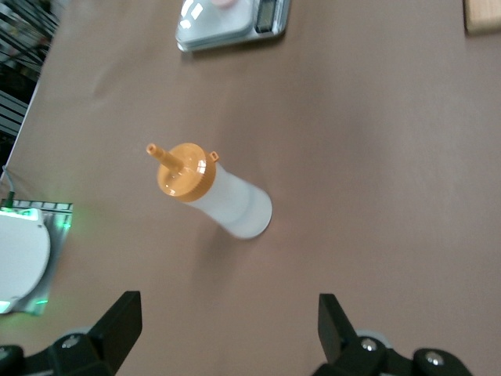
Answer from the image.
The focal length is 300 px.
Input: how far left or right do the fingers have to go to be in line with the wooden cutting board at (482, 13)
Output: right: 0.290 meters
Input: Estimate the straight-line distance from the gripper tips to the small translucent whitish squeeze bottle at (192, 176).
Output: 0.133 meters
Input: For alignment with the wooden cutting board at (482, 13), how much vertical motion in the tool frame does the gripper need?
Output: up: 0.246 meters
Input: How far does the TCP still need to travel forward to reach the level of the wooden cutting board at (482, 13)?
Output: 0.226 meters
